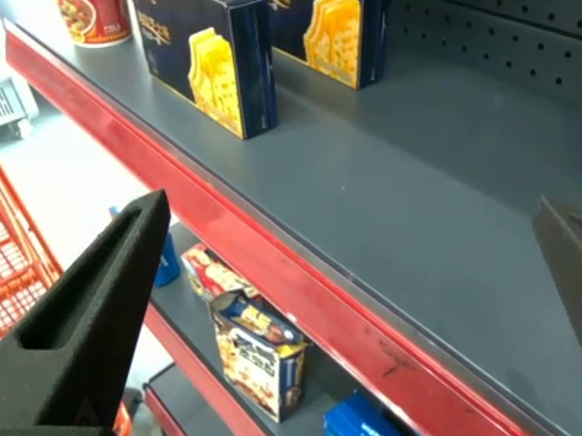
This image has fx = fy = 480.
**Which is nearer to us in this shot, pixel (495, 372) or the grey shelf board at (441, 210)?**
pixel (495, 372)

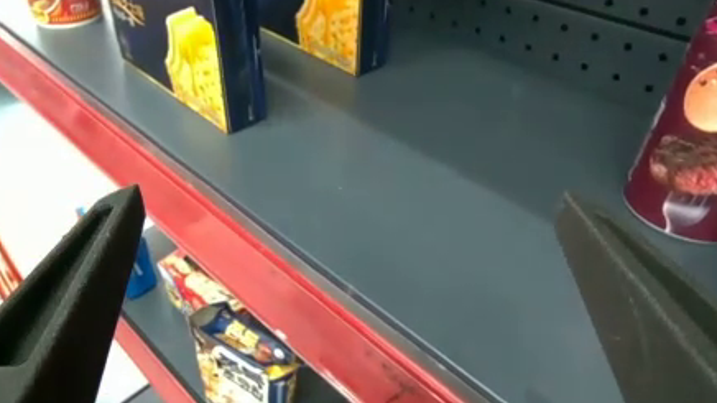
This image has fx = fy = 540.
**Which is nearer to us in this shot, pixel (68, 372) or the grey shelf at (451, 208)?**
pixel (68, 372)

